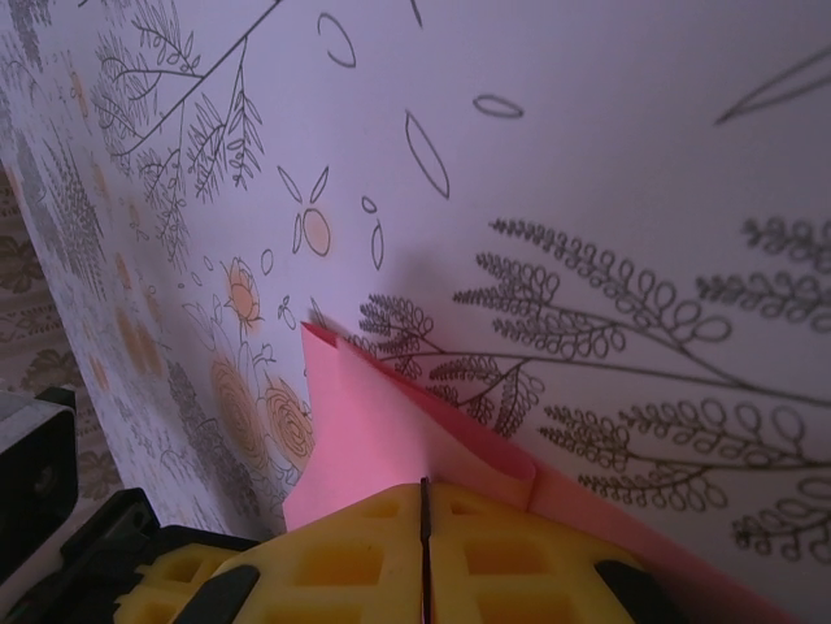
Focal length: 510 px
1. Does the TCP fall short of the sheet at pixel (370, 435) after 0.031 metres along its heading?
no
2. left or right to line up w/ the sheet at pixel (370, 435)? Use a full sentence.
The sheet at pixel (370, 435) is positioned to the gripper's left.
